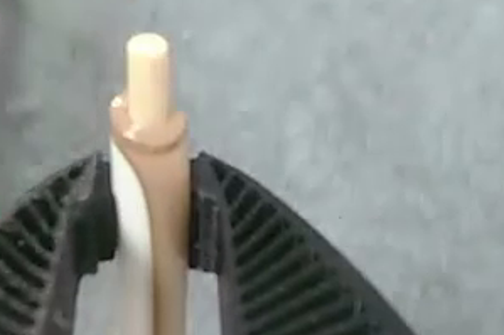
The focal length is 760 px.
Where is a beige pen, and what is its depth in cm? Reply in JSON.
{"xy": [149, 133], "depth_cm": 12.2}
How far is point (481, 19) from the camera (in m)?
0.35
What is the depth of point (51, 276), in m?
0.10
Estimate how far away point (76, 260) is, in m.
0.12
